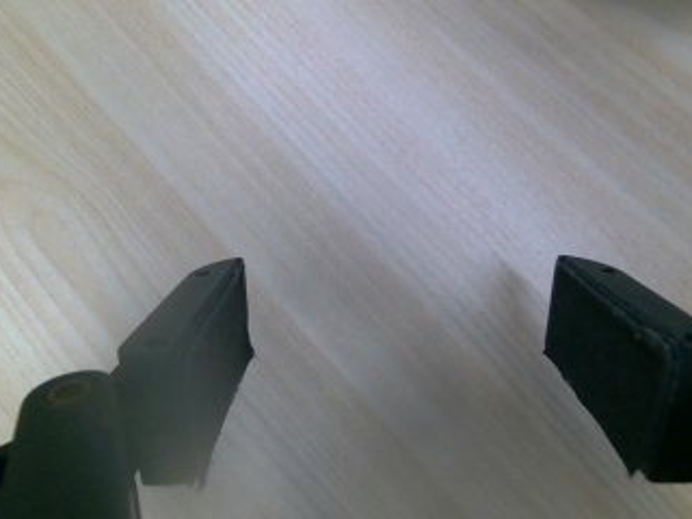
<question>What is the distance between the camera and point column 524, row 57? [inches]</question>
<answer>4.8</answer>
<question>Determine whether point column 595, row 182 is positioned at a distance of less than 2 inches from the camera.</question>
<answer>nope</answer>
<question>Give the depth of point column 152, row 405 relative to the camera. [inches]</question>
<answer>2.7</answer>
